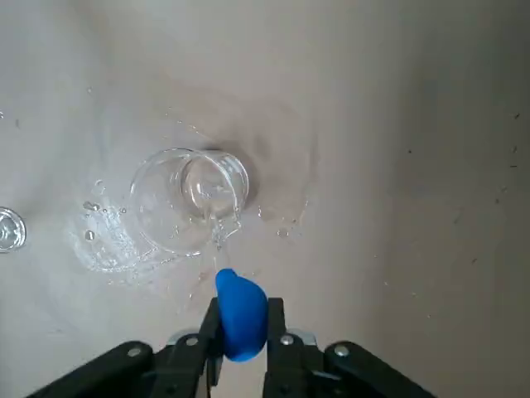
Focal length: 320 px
From the viewpoint of this photo, the pipette is 13 centimeters away.
